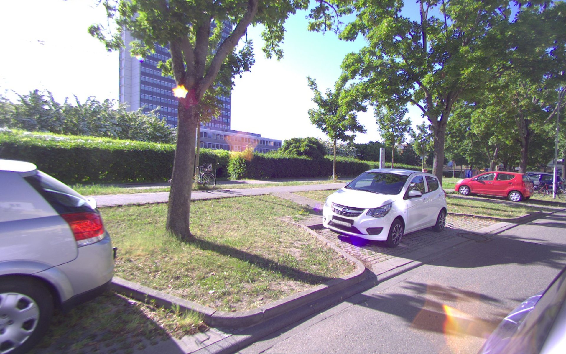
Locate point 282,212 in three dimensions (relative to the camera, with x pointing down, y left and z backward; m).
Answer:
(1.02, -0.10, -7.91)

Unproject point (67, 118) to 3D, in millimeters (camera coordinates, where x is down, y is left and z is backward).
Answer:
(-4950, 19664, -27178)

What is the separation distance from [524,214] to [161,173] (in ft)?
47.6

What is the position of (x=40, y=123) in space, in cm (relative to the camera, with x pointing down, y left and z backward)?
(-385, 1903, -2331)

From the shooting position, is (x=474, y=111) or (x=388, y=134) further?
(x=388, y=134)

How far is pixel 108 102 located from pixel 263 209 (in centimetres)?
2727

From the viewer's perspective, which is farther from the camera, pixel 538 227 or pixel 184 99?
pixel 538 227

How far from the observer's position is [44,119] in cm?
2272

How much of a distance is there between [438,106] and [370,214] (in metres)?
8.10

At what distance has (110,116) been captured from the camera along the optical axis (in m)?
28.9

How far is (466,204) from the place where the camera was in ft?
38.1

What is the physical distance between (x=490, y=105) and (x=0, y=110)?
36128 mm

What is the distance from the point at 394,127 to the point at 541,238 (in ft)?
69.5

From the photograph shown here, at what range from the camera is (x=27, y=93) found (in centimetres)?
2349

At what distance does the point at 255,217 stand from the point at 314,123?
1314 centimetres

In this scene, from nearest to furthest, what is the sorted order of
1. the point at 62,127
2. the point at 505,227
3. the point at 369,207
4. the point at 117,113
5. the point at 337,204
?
the point at 369,207 → the point at 337,204 → the point at 505,227 → the point at 62,127 → the point at 117,113

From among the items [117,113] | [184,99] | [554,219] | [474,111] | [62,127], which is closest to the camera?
[184,99]

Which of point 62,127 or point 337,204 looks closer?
point 337,204

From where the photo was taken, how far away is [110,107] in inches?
1165

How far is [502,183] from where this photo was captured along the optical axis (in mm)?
15366

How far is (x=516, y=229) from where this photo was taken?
25.5 feet

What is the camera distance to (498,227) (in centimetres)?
801

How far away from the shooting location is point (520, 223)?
8740mm
